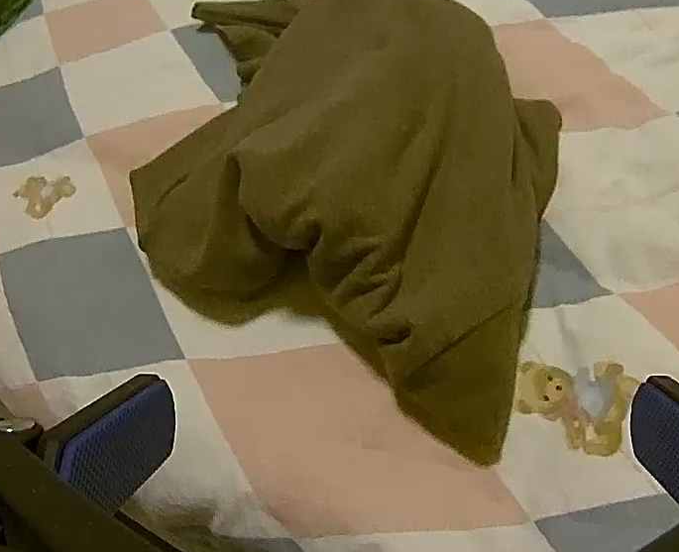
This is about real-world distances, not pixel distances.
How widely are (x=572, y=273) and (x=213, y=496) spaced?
18.2 centimetres

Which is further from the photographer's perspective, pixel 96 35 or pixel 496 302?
pixel 96 35

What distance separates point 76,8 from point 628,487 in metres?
0.56

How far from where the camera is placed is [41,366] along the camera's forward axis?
0.38 m

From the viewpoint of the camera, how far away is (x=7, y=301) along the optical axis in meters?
0.41

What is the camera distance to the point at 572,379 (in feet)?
0.93

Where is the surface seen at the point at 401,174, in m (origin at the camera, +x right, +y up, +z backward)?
(0.026, 0.042, -0.304)

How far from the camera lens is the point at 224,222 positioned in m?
0.33

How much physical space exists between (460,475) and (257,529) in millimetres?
88

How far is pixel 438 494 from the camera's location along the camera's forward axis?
0.28m

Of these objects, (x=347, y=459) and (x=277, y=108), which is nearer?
(x=347, y=459)

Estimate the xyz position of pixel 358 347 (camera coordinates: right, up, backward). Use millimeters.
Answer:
(8, -31, -322)

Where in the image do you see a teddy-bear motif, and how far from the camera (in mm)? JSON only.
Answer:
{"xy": [578, 398], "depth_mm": 277}

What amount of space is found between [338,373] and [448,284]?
66mm

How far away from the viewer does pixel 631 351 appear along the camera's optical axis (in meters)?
0.28

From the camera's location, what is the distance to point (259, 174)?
307 mm

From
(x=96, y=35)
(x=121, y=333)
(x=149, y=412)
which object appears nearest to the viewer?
(x=149, y=412)

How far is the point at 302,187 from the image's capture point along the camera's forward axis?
0.30 meters
